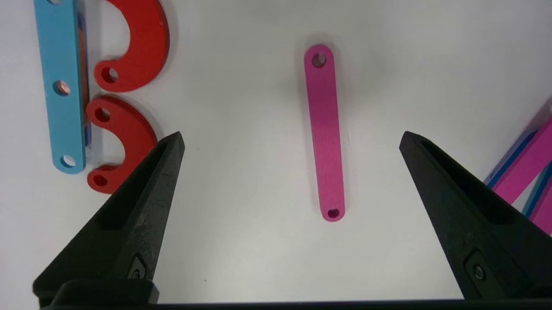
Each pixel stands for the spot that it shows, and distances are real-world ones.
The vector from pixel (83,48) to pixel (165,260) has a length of 17.4cm.
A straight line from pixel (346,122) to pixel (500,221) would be 12.0cm long.
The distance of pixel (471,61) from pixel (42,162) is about 30.0cm.
